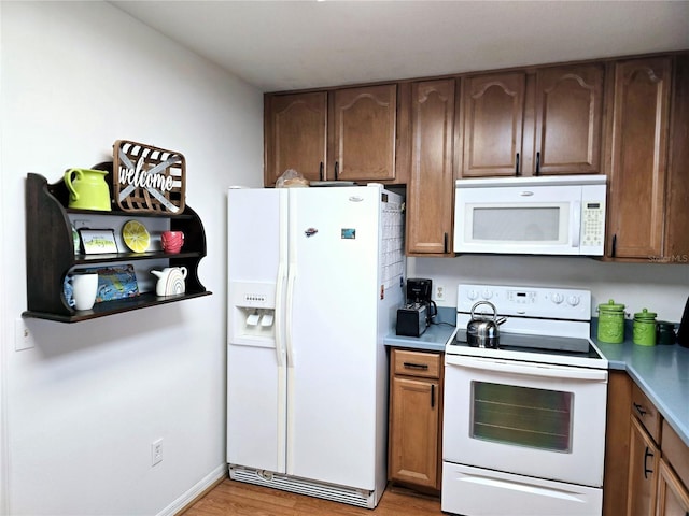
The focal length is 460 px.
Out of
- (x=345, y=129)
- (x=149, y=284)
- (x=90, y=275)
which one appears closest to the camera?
(x=90, y=275)

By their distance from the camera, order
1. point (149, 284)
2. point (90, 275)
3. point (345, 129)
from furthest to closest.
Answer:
point (345, 129) → point (149, 284) → point (90, 275)

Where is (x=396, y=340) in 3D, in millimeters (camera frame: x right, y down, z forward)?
(288, 454, 2539)

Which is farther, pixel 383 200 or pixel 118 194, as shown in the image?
pixel 383 200

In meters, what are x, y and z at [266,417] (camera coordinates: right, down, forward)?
(-0.45, 0.91, 2.63)

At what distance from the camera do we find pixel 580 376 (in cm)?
216

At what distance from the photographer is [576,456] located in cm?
220

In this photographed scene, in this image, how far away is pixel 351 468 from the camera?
2.48 m

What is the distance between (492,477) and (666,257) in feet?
4.71

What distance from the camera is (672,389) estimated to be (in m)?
1.77

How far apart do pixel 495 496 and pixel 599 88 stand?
2.17m

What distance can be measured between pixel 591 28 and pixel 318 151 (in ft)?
5.20

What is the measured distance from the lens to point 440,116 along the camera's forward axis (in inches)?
106

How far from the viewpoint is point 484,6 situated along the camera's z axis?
187 cm

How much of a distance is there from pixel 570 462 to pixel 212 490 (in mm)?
1911

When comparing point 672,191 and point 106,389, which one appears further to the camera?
point 672,191

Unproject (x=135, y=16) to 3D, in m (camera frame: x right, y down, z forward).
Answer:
(-0.91, -1.05, 2.01)

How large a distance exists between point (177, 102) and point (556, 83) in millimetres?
1986

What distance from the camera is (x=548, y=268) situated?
2797 mm

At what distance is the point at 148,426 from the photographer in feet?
7.12

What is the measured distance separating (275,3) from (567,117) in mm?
1621

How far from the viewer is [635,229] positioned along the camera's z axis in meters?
2.38
